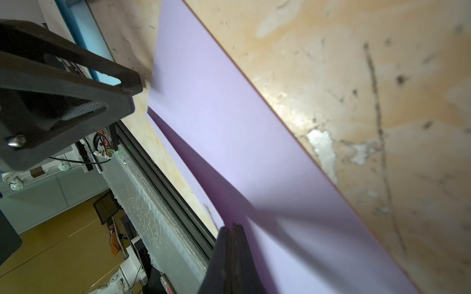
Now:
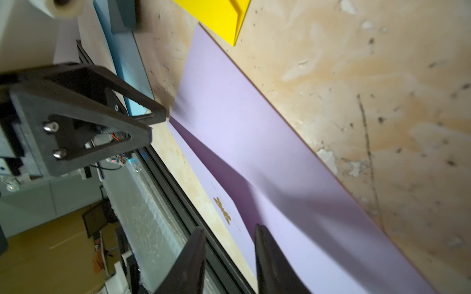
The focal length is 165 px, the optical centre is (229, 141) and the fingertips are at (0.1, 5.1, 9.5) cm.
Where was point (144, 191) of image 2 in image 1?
[135, 182]
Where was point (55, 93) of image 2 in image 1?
out of view
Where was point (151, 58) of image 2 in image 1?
[111, 31]
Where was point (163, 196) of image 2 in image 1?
[153, 187]
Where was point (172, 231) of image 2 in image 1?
[167, 222]
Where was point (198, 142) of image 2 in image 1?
[172, 132]
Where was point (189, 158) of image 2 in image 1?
[168, 148]
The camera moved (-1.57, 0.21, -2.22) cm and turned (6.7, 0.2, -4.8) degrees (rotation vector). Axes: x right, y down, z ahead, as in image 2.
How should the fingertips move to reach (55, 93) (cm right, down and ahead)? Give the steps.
In image 1: out of view, so can't triangulate
Depth ~ 11.3 cm
Right of the camera ~ -11.9 cm
Down from the camera ~ -3.1 cm
From the fingertips = (right, down, depth) - fingertips = (-11.9, -3.1, 11.3) - (0.1, 5.1, 9.5) = (-12.0, -8.2, 1.8) cm
Would the fingertips close on that exact spot? no
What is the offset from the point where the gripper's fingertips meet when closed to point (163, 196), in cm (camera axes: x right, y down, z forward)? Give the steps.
In image 1: (153, 187)
Lens distortion: small
Without the rotation = (153, 187) rotated by (-6.7, -0.2, 4.8) degrees = (145, 202)
Disparity in x = 145 - 163 = -18 px
Pixels from centre = 145 - 229 = -84 px
Depth = (focal length * move right - pixels from centre * move ahead) / disparity = (165 * (-1.57) - (-84) * (-2.22)) / (-18) = (-259.05 - 186.48) / (-18) = -445.53 / (-18) = 24.8 cm
Right of the camera ~ -9.9 cm
Down from the camera ~ 7.7 cm
From the fingertips = (right, down, depth) - fingertips = (-9.9, 7.7, 24.8) - (0.1, 5.1, 9.5) = (-10.0, 2.6, 15.3) cm
Would the fingertips close on that exact spot? no
